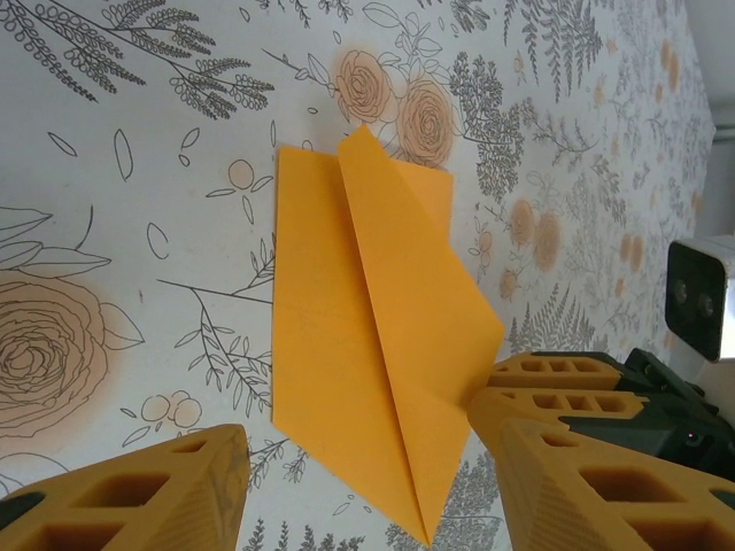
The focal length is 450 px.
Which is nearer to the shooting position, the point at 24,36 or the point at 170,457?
the point at 170,457

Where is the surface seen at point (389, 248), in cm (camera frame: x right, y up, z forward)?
(1.0, 1.0, 17.3)

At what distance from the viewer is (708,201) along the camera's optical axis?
70.8 centimetres

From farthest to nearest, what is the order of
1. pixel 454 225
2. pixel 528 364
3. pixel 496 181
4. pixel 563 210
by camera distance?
pixel 563 210
pixel 496 181
pixel 454 225
pixel 528 364

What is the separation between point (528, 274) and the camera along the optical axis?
294mm

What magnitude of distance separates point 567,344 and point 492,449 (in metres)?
0.209

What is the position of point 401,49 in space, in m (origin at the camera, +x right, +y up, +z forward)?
(0.016, 0.095, 0.189)

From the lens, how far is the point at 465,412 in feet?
0.650

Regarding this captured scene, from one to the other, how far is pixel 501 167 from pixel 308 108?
13.6 cm

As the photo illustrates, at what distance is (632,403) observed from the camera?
0.172 metres

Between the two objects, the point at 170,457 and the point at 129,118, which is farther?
the point at 129,118

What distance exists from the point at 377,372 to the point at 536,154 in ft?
0.591

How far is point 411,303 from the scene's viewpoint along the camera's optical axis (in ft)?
0.592

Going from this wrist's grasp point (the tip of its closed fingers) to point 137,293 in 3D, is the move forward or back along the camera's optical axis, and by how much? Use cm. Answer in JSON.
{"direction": "forward", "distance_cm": 3.4}

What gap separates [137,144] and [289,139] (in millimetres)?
51

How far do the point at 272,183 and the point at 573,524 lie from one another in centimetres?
12.8

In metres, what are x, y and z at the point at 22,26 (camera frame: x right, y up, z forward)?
(-0.078, 0.057, 0.103)

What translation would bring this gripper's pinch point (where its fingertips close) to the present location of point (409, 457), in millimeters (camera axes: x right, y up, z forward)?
(19, -46, 108)

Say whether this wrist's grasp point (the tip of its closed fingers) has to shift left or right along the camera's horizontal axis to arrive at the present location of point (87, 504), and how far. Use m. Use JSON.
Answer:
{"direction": "left", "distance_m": 0.042}

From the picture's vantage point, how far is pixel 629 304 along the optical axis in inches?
18.25

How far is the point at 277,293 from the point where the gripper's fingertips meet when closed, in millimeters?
79

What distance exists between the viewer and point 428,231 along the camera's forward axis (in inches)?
6.85

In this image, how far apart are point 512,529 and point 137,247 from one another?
115 mm

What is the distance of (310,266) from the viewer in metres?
0.168

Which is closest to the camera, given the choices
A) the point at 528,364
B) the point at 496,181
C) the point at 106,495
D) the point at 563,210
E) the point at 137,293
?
the point at 106,495

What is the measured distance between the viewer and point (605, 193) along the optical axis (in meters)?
0.378

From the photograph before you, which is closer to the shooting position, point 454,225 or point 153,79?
point 153,79
